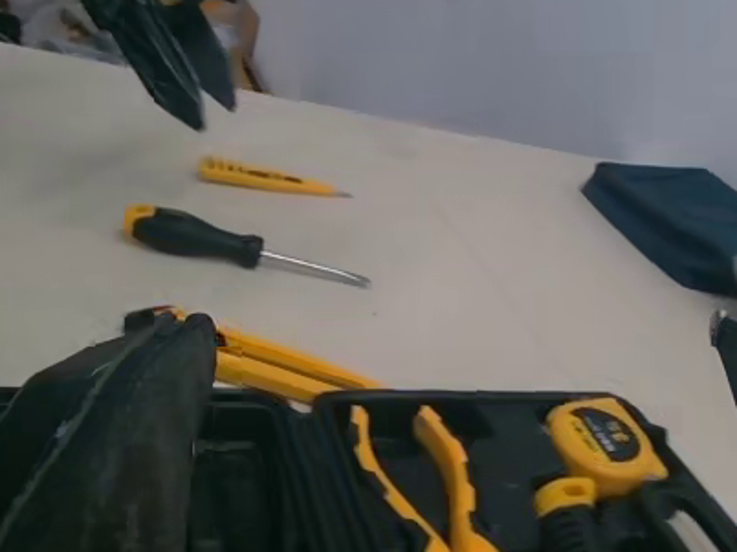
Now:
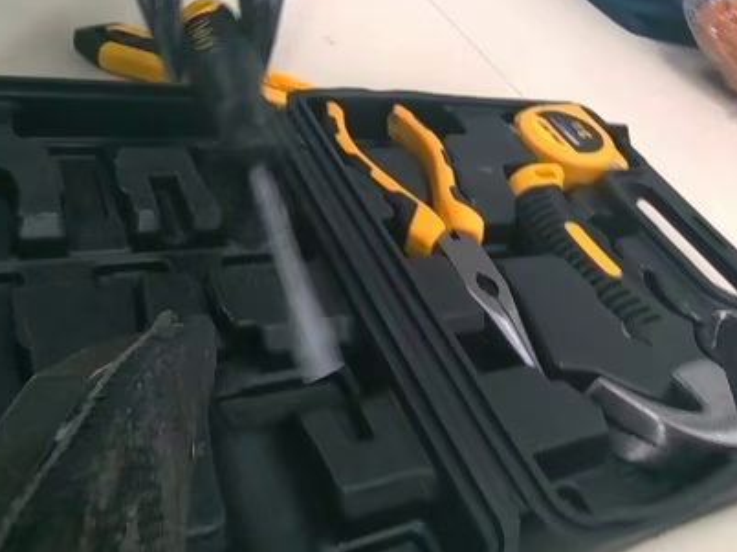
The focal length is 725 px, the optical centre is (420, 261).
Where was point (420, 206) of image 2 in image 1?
[433, 538]
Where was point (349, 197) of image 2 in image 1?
[357, 525]
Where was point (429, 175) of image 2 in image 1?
[449, 495]
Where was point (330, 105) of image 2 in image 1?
[355, 409]
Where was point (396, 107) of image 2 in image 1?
[423, 408]
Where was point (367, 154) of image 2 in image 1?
[385, 470]
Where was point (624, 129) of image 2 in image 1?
[663, 431]
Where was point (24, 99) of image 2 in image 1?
hidden
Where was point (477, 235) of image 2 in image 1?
out of view
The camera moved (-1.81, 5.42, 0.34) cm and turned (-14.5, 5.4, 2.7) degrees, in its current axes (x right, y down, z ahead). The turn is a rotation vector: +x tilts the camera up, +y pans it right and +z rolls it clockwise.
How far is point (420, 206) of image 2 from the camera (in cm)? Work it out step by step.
In image 1: (433, 538)
Lens distortion: small
With the camera's turn undone = (433, 538) rotated by (14.5, -5.4, -2.7) degrees = (374, 343)
Parallax in y = 343 - 206 = 137 px
Pixels from centre = 343 - 261 = 82 px
Depth = (focal length * move down - pixels from centre * move ahead) / parallax = (725 * 5.42 - 82 * 0.34) / 137 = (3929.5 - 27.88) / 137 = 3901.62 / 137 = 28.5 cm
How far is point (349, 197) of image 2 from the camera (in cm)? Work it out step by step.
In image 1: (357, 525)
Lens distortion: small
With the camera's turn undone = (357, 525) rotated by (14.5, -5.4, -2.7) degrees = (300, 337)
Parallax in y = 337 - 197 = 140 px
Pixels from centre = 337 - 261 = 76 px
Depth = (focal length * move down - pixels from centre * move ahead) / parallax = (725 * 5.42 - 76 * 0.34) / 140 = (3929.5 - 25.84) / 140 = 3903.66 / 140 = 27.9 cm
